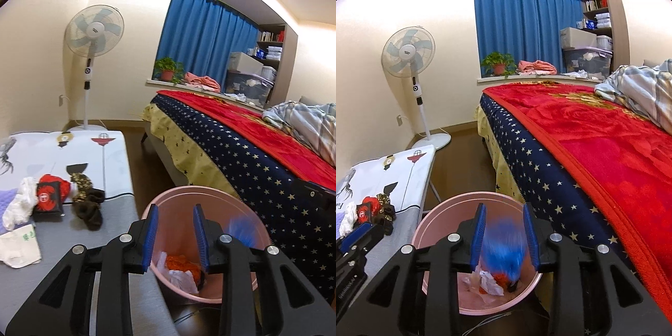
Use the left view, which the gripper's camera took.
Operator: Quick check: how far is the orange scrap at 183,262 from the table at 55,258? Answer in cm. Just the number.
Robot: 37.7
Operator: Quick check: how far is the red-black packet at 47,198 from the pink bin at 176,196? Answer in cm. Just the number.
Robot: 25.2
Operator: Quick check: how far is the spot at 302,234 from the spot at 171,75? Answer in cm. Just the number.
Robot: 182.7
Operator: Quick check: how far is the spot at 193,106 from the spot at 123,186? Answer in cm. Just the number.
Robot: 43.6
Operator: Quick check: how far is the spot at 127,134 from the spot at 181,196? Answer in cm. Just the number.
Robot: 124.9
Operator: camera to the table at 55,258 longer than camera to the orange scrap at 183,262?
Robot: Nope
